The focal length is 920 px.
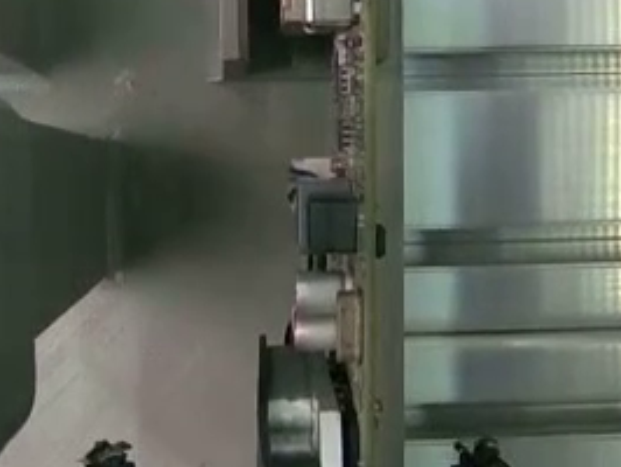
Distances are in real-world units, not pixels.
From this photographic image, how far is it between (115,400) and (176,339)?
0.019 meters

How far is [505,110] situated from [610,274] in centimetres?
4.5

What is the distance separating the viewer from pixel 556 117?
21.1 cm

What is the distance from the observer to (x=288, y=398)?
134 millimetres

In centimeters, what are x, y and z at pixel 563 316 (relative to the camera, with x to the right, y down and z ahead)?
(5.8, 1.9, 21.5)

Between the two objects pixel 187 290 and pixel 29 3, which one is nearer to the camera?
pixel 29 3

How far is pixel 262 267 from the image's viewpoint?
20.3 cm

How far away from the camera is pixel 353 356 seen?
126mm

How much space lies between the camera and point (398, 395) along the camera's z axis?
210mm

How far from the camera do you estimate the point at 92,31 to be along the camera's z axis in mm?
195

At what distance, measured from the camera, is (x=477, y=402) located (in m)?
0.215

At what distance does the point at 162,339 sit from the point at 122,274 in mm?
17

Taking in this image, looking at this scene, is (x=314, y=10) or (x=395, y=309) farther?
(x=395, y=309)

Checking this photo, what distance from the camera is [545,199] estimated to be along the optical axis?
21.2cm

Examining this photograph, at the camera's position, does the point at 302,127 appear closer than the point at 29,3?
No

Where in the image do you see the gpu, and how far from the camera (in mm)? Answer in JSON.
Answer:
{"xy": [330, 335], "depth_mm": 134}

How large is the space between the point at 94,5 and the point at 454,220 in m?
0.093

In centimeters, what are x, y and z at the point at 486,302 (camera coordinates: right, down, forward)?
(4.0, 1.6, 21.3)
